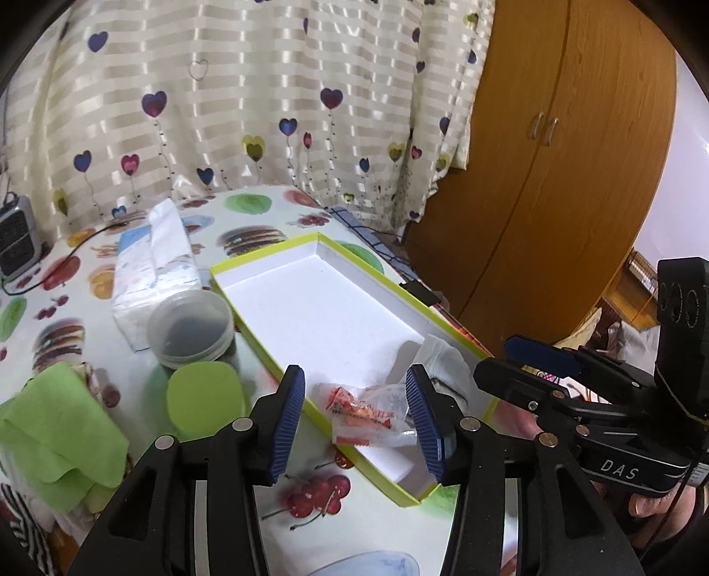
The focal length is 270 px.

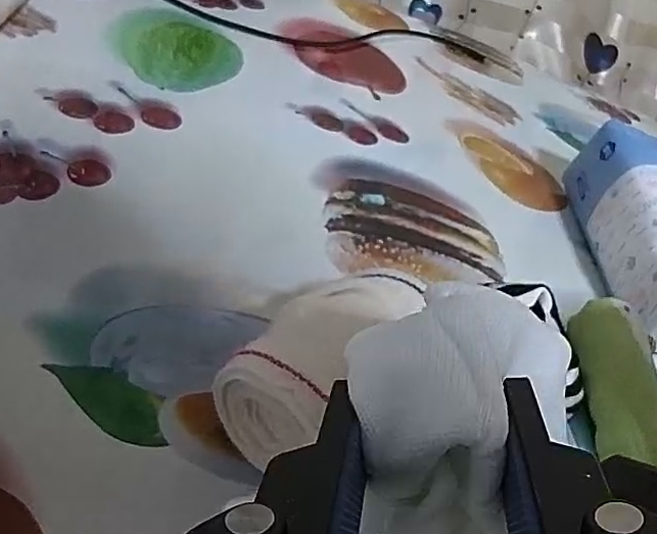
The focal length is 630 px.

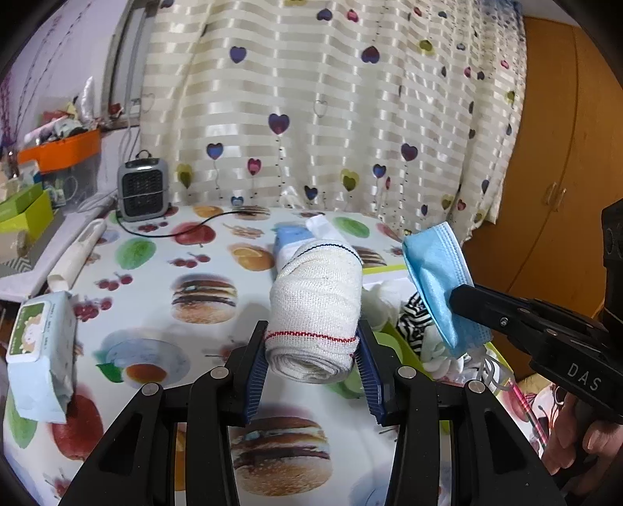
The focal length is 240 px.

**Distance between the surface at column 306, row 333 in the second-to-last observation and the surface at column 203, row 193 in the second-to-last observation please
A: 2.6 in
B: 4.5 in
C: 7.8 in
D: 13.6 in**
B

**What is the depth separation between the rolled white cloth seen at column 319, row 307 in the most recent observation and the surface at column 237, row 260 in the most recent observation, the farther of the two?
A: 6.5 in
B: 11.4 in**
B

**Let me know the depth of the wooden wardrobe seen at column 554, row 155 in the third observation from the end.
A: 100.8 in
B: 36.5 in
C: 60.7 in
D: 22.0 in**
D

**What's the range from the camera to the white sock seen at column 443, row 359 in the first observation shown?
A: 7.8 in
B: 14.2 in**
A

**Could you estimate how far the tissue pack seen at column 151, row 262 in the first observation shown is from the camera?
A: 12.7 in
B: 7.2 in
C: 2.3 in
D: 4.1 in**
B

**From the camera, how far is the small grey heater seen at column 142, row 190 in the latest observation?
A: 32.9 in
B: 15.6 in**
B

